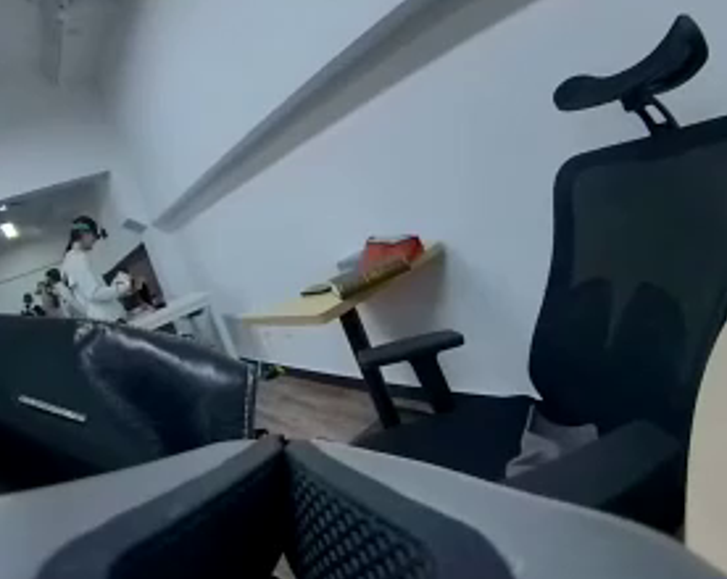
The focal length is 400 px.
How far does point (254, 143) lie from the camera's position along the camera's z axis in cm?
187.1

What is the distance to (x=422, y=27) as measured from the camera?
1.109 m

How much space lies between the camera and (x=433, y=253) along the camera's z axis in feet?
4.457

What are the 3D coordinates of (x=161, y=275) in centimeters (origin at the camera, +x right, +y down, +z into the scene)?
(-192.3, -11.8, 349.3)

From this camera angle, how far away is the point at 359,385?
2.188 m

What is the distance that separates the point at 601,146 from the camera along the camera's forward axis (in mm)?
943

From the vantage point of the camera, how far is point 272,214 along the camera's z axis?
205.0 centimetres

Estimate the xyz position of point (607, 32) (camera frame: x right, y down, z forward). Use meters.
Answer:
(0.621, -0.601, 0.812)

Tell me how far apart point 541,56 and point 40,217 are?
4.850 m

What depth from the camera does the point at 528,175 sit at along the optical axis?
1108 mm

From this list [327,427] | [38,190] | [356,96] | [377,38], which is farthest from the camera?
[38,190]

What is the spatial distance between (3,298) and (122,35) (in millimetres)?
3138

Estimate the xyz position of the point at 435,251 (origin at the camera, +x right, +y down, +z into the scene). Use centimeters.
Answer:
(24.9, -12.8, 136.7)

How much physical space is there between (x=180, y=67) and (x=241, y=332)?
1982 millimetres

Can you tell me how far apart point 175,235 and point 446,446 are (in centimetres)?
306.1

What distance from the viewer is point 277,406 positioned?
7.484 feet

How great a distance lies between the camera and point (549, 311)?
2.838ft

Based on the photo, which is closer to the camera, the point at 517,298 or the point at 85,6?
the point at 517,298

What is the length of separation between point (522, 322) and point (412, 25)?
102.6 cm

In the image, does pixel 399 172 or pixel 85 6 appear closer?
pixel 399 172

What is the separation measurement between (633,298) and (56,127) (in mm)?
4035

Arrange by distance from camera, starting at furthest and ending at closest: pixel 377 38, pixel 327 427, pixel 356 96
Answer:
pixel 327 427
pixel 356 96
pixel 377 38

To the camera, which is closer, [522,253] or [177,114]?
[522,253]
